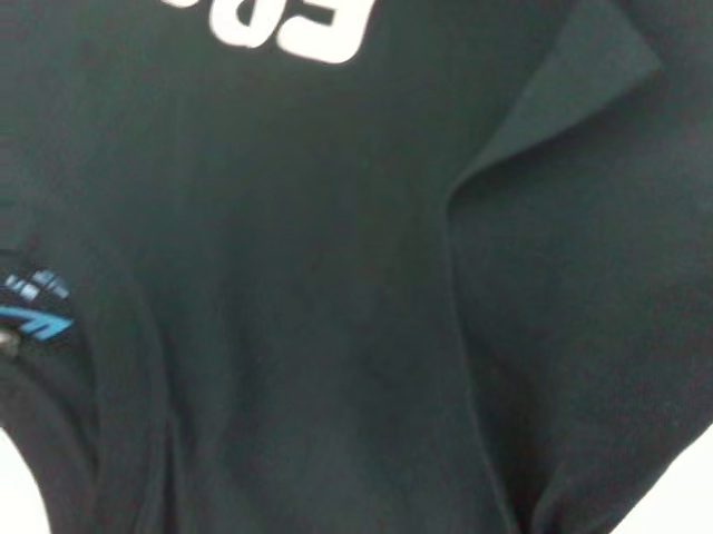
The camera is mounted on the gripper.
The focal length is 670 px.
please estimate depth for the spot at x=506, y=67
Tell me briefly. The camera is 25.2 centimetres from the spot at x=506, y=67.
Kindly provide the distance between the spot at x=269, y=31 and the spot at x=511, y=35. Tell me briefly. 9.5 centimetres
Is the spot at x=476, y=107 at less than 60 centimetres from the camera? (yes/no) yes
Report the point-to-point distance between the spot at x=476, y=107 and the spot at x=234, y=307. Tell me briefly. I get 12.0 centimetres.
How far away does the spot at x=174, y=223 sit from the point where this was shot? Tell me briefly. 27.2 centimetres.
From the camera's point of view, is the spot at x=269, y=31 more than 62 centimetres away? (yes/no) no
